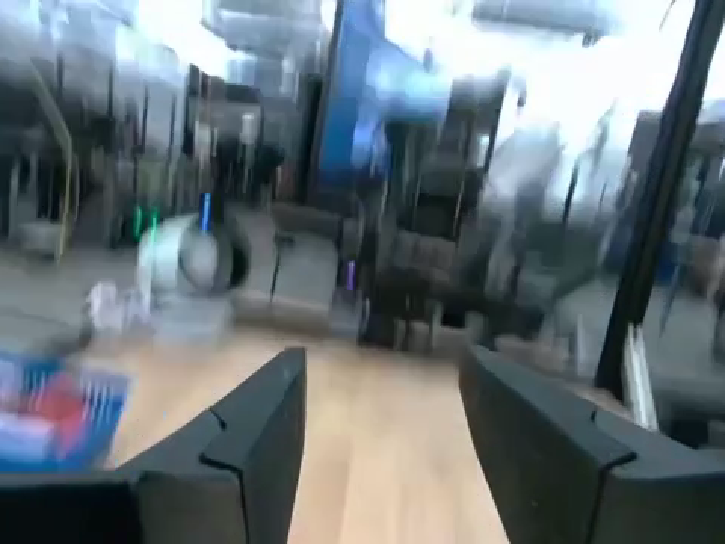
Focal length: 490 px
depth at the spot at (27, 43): 333.0 centimetres
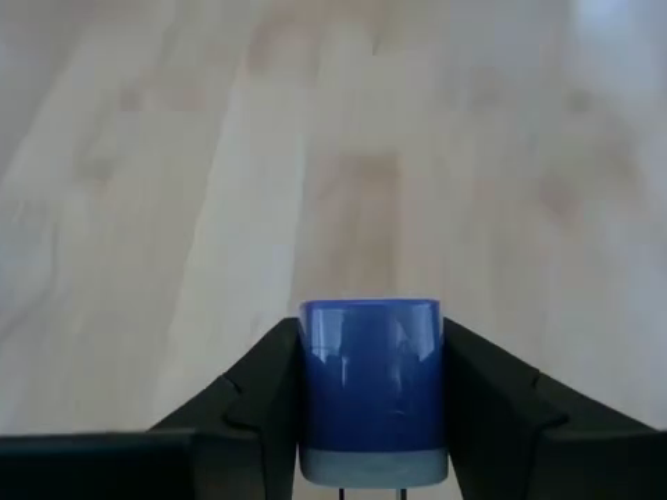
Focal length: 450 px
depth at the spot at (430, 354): 8.3 centimetres
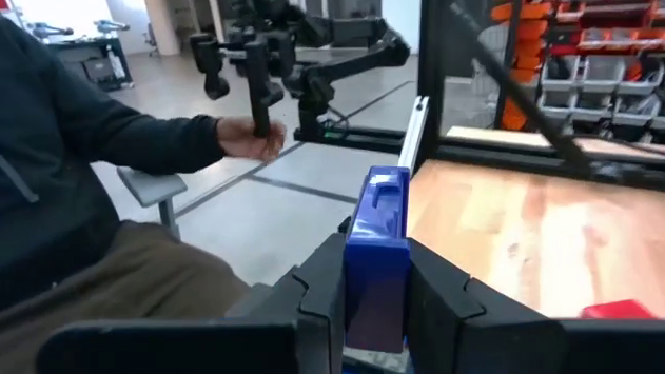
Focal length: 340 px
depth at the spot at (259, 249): 167.0 centimetres
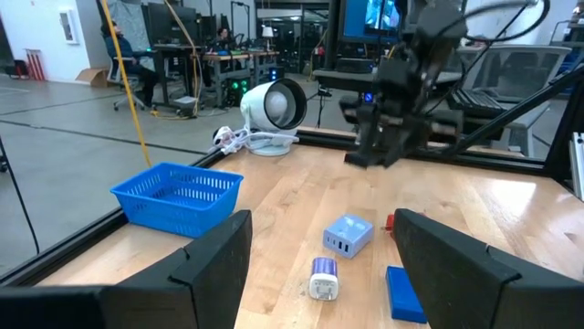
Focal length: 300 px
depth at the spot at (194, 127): 362.3 centimetres
